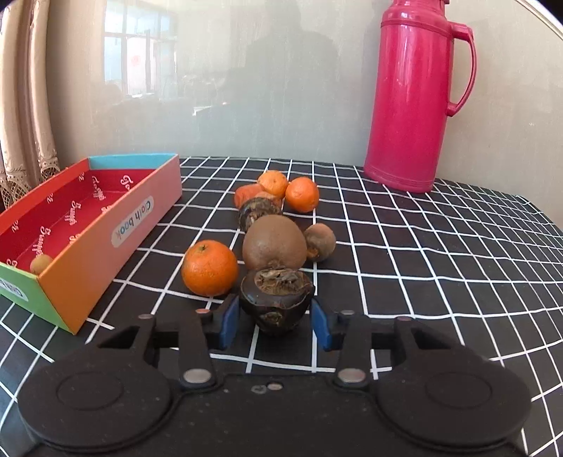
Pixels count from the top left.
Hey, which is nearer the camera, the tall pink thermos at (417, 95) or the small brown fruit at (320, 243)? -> The small brown fruit
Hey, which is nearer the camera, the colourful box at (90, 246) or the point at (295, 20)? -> The colourful box at (90, 246)
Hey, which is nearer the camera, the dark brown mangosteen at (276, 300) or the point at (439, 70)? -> The dark brown mangosteen at (276, 300)
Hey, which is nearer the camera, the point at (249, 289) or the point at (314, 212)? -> The point at (249, 289)
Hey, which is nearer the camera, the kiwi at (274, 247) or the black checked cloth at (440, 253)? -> The kiwi
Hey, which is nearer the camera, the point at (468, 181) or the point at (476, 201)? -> The point at (476, 201)
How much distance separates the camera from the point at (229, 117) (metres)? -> 0.466 m
